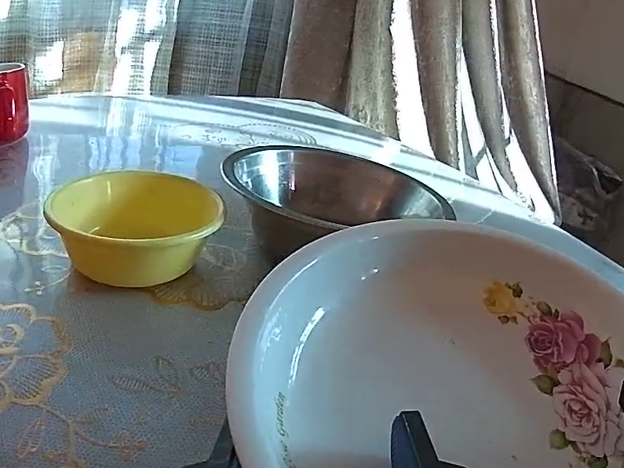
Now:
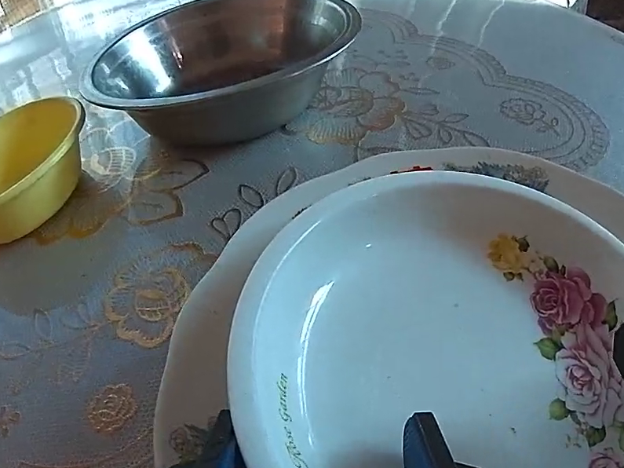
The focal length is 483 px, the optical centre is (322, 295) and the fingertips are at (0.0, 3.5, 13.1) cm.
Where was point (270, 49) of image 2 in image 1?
[366, 215]
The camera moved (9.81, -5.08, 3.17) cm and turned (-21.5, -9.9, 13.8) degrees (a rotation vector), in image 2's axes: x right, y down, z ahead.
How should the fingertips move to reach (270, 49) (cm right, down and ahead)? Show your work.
Match in image 1: (366, 215)
Lens distortion: large, but it has little effect on this depth
Without the rotation = (366, 215) rotated by (21.5, 9.9, -13.8) degrees = (417, -21)
Shift in x = 417 - 270 = 147 px
Pixels from centre = 417 - 322 = 95 px
Depth = (focal length · move right - pixels from centre · move ahead) / shift = (483 · 9.81 - 95 · 3.17) / 147 = (4738.23 - 301.15) / 147 = 4437.08 / 147 = 30.2 cm
Right of the camera ≈ -3.6 cm
Down from the camera ≈ -17.1 cm
Offset = (right, down, depth) - fingertips = (-3.6, -17.1, 30.2) - (0.0, 3.5, 13.1) = (-3.6, -20.6, 17.1) cm
Between the fingers? no
